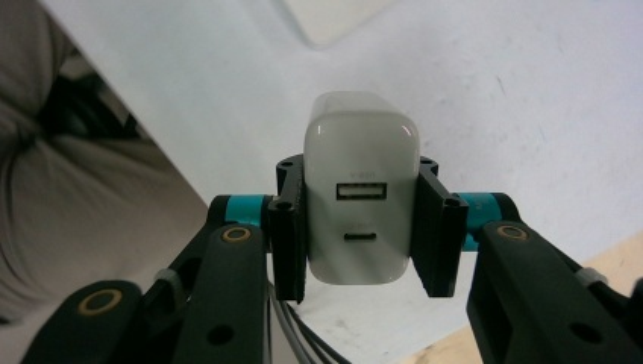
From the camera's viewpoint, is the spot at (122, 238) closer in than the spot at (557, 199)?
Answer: no
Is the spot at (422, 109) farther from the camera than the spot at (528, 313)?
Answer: yes
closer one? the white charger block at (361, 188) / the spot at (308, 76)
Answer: the white charger block at (361, 188)
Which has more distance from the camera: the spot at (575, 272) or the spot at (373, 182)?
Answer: the spot at (373, 182)
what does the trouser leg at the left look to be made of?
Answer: Woven fabric, probably cotton
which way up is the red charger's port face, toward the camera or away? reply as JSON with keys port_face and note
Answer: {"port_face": "toward the camera", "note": "the charger is white, not red"}
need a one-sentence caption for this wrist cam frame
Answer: A black gripper with teal accents holds a white USB charger above a white surface.
